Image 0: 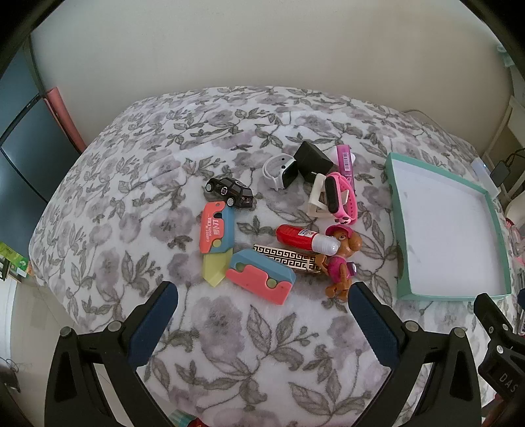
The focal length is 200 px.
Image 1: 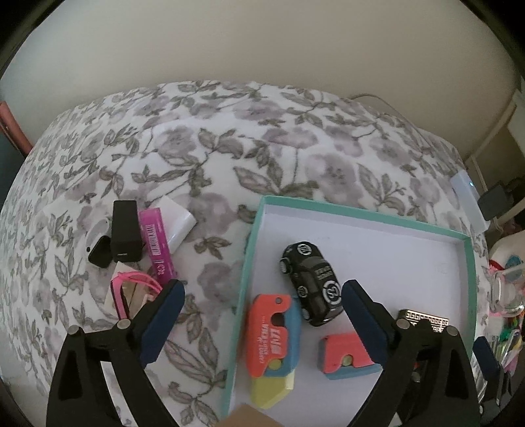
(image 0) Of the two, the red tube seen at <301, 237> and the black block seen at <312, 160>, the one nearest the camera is the red tube.
